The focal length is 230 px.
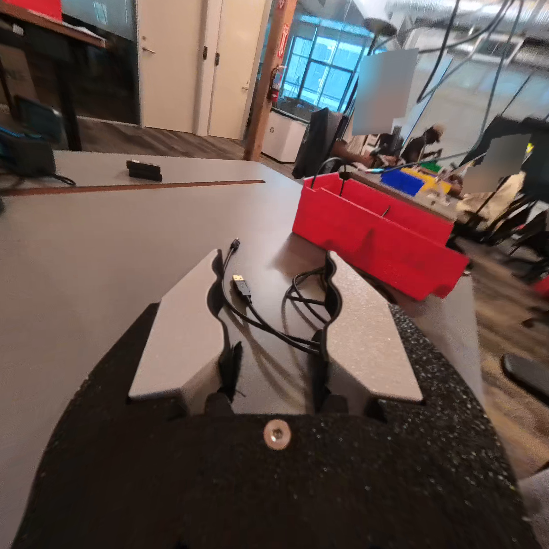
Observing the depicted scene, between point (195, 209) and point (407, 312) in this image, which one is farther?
point (195, 209)

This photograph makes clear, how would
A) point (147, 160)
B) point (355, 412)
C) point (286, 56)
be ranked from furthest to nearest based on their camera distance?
point (286, 56)
point (147, 160)
point (355, 412)

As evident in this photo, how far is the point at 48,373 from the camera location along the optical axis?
16.2 centimetres

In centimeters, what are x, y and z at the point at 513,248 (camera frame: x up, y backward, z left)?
(51.3, -456.8, -473.2)

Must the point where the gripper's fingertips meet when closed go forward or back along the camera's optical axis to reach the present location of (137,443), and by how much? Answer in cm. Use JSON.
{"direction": "back", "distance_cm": 10.4}

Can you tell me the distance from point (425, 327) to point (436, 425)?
34.5cm

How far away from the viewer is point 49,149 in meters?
0.341

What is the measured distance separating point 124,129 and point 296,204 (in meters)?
3.705

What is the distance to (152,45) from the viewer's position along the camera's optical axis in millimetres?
3009

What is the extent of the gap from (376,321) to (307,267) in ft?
0.974

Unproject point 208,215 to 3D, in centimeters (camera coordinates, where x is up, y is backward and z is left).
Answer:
(10.7, -41.7, 11.9)

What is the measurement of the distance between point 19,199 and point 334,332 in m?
0.423

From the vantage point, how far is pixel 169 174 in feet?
1.669

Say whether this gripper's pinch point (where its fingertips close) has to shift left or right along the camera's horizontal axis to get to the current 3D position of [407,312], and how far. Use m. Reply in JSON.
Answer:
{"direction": "right", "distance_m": 0.210}

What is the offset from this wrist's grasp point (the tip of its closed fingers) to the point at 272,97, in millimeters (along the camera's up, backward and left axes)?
(2422, -3011, 22)

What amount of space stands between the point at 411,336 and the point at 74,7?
4.205 meters

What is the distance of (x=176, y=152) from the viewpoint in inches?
118.02

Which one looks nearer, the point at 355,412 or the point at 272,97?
the point at 355,412

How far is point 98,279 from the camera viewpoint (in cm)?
23.5

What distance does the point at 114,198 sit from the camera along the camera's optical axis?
1.193ft

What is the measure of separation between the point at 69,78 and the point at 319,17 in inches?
169.11

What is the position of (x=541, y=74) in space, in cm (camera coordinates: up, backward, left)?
(388.2, -447.7, -519.4)

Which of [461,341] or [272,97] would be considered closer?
[461,341]

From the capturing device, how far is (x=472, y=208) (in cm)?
251.3

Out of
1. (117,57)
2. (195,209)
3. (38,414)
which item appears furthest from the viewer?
(117,57)

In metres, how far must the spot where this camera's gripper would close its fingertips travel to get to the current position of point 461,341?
0.357

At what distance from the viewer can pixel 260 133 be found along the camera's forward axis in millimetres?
3457
